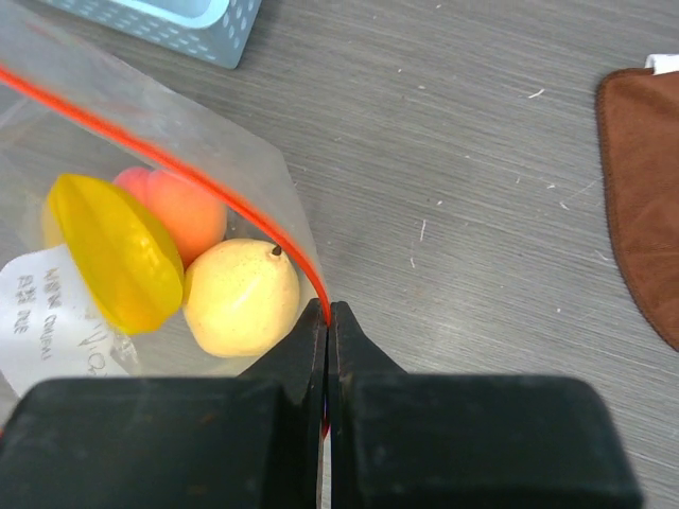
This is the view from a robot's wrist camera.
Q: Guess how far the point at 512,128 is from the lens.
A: about 32.2 cm
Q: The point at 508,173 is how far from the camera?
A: about 32.3 cm
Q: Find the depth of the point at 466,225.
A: about 32.5 cm
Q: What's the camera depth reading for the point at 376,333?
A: about 33.0 cm
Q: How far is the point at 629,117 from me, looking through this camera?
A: about 31.5 cm
